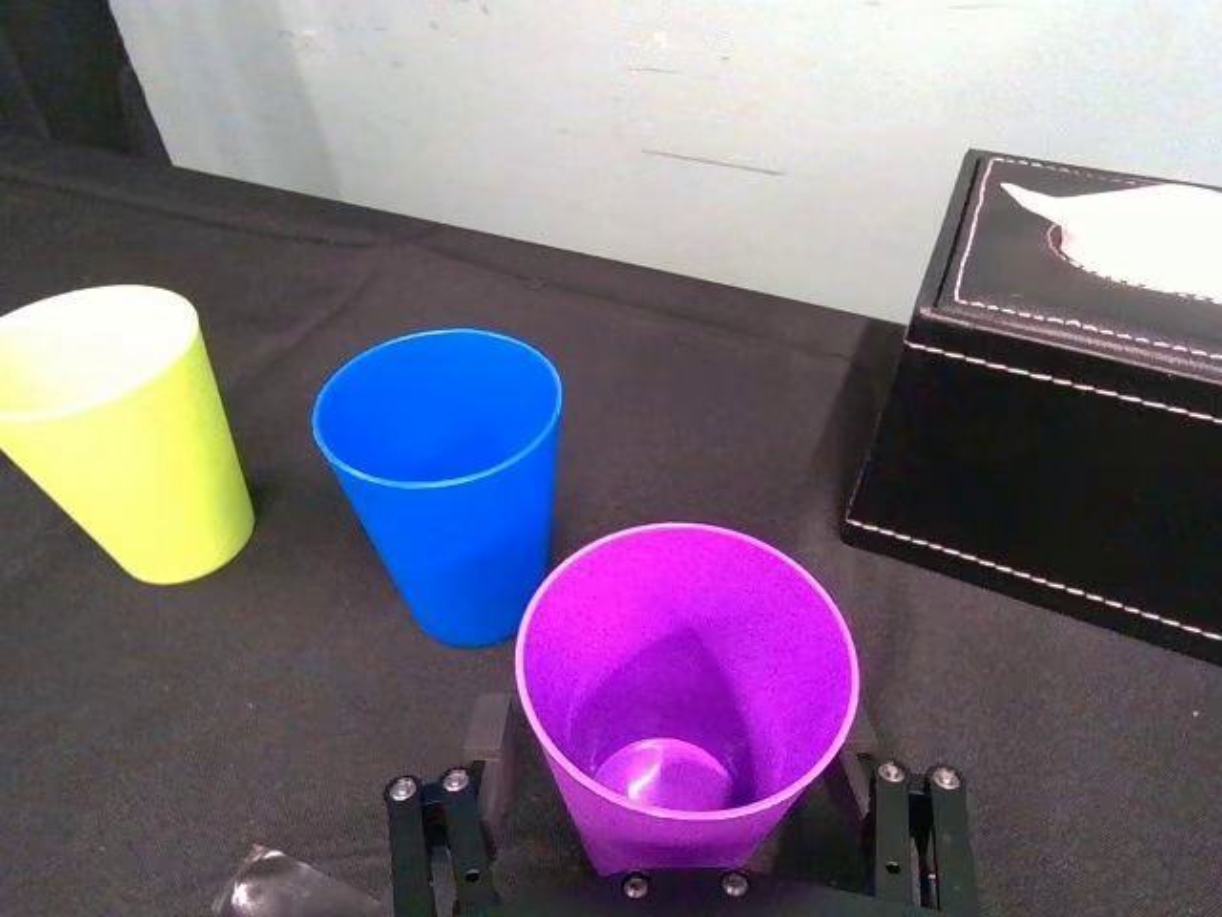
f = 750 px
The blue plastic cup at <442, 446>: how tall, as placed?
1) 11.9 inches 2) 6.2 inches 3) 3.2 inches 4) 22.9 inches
3)
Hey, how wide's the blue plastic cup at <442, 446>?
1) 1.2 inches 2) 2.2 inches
2)
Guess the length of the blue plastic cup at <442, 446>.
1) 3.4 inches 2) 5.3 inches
1)
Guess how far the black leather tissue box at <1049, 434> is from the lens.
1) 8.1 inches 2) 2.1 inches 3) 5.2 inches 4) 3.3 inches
1)
